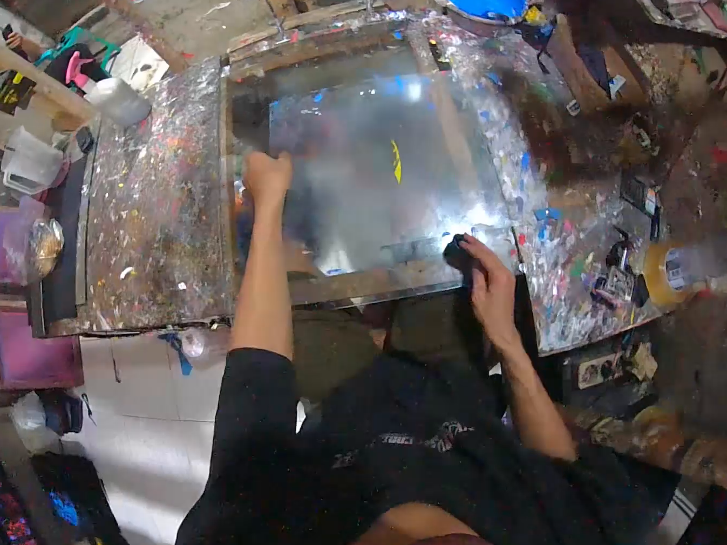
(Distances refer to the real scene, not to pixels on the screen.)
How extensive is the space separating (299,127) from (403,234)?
0.283 metres

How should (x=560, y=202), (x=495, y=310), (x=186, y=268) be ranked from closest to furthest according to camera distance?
1. (x=495, y=310)
2. (x=560, y=202)
3. (x=186, y=268)

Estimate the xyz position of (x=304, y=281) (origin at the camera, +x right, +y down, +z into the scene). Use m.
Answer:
(-0.097, 0.015, 0.547)

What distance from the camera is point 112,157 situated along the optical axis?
24.01 inches

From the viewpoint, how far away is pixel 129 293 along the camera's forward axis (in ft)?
1.831

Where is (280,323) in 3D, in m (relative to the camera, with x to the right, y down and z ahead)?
(-0.100, 0.062, 0.391)

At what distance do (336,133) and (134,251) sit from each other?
0.477 metres

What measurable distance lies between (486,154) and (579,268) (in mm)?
248

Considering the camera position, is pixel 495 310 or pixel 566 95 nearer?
pixel 495 310

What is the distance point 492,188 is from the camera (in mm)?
512

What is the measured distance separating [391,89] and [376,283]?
1.180ft

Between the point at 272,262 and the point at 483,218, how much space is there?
1.094ft

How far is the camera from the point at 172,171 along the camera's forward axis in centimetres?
58.6

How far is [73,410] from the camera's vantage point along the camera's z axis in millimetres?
1061

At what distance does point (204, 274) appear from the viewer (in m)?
0.543

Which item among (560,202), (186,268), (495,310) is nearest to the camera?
(495,310)

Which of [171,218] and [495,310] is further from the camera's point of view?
[171,218]

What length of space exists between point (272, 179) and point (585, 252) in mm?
515

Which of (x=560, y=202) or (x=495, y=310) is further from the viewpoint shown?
(x=560, y=202)

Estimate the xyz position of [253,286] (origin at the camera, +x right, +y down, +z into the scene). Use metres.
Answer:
(-0.133, 0.018, 0.388)

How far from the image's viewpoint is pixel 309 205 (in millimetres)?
554

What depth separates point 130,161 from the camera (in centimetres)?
60.0

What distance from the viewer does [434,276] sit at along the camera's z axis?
0.511 metres
